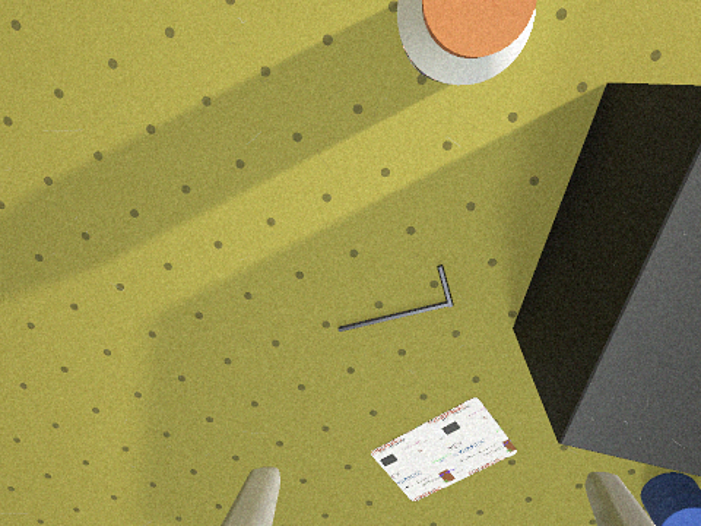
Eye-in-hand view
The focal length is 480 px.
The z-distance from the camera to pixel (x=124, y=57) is 0.257 m.
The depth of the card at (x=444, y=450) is 0.325 m.
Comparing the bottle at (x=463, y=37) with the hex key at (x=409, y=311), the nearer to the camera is the bottle.
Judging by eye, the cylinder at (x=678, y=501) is 0.291 m from the camera.
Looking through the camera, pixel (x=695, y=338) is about 0.171 m away.
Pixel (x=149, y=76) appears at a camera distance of 0.259 m.
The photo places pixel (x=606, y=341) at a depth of 0.176 m.
